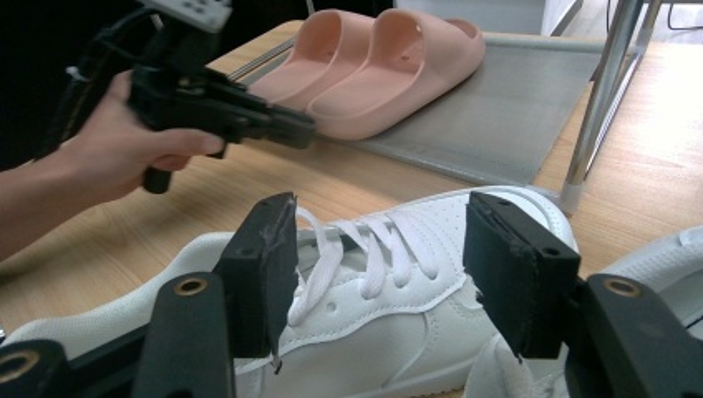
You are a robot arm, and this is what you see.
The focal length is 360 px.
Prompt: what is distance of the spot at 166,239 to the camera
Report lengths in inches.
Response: ~12.3 in

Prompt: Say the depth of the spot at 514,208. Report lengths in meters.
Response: ~0.093 m

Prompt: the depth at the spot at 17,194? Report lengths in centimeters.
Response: ~25.6 cm

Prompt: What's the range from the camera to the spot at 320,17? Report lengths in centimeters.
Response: ~42.8 cm

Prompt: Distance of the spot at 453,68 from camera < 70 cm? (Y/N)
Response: Y

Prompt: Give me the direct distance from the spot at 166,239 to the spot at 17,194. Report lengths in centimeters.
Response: ~10.4 cm

